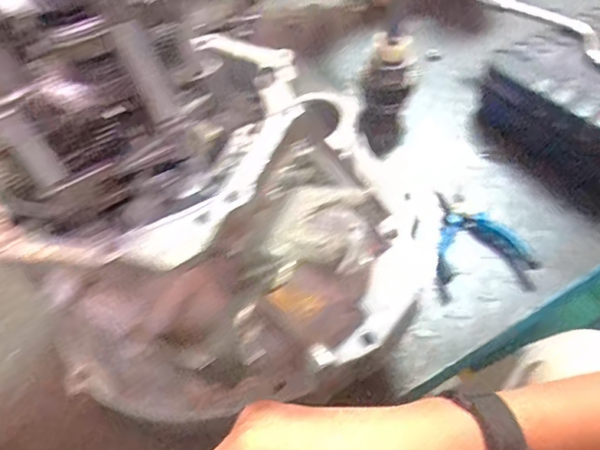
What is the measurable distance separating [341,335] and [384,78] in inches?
14.32

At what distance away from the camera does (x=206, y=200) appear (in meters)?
0.31

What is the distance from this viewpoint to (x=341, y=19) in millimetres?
840

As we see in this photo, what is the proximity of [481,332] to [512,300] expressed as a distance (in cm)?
5.0

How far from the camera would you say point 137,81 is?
28.3 cm

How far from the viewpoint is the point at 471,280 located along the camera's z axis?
53.4cm

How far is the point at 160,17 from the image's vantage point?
0.29 metres

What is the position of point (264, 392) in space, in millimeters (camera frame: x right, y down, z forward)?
(-26, 122, 383)

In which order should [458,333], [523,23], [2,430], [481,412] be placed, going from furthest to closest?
1. [523,23]
2. [458,333]
3. [2,430]
4. [481,412]

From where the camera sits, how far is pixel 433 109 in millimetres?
729

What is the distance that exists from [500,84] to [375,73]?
0.16 metres

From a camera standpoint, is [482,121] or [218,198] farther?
[482,121]

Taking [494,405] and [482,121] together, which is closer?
[494,405]

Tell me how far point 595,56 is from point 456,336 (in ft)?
1.28

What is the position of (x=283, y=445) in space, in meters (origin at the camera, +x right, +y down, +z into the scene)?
(-0.007, 0.101, 0.240)

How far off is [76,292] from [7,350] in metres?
0.21

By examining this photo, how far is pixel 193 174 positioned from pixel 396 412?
0.614ft

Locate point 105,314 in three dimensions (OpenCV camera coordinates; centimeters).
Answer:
(-11.8, 5.4, 32.5)

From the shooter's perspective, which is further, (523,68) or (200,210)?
(523,68)

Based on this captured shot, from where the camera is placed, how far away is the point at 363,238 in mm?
411

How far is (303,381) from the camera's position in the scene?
386mm

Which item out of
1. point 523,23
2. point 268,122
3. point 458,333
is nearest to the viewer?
point 268,122

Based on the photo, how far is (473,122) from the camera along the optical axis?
683 millimetres
